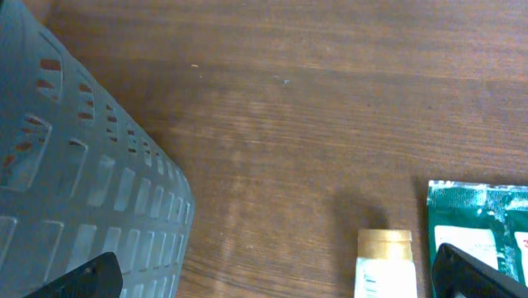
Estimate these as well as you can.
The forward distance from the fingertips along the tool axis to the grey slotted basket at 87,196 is 54 mm.
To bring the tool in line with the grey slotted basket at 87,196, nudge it left.
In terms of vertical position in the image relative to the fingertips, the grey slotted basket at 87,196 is further up.
